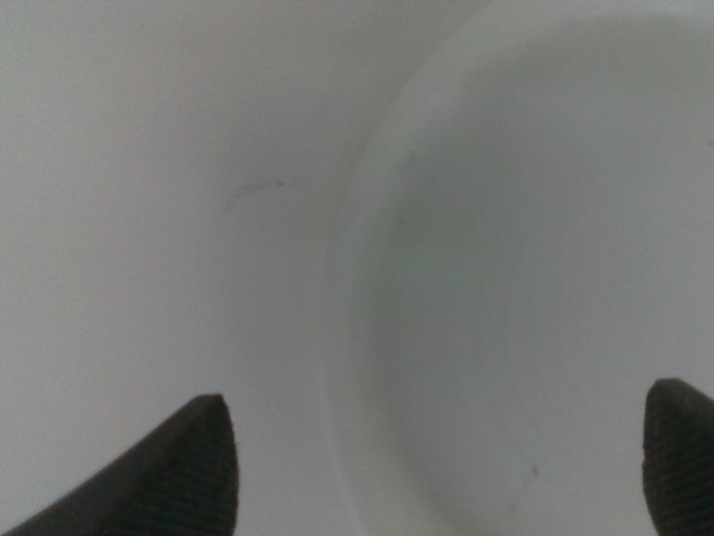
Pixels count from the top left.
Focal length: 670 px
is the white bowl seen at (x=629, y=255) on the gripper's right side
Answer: Yes.
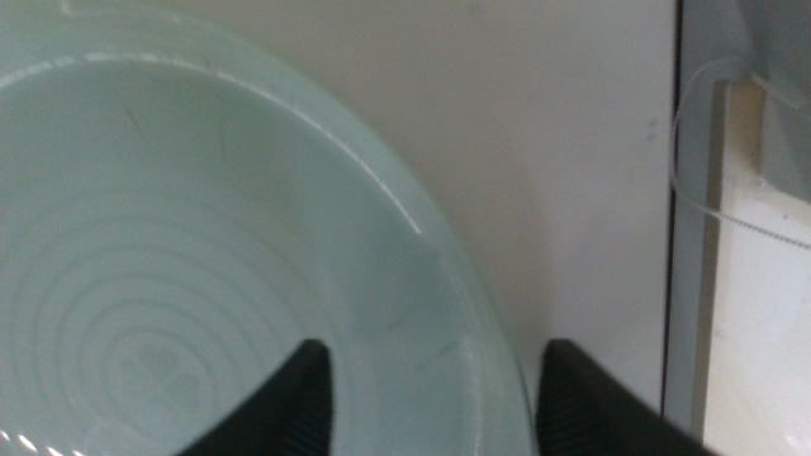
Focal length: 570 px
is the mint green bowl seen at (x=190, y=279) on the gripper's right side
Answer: No.
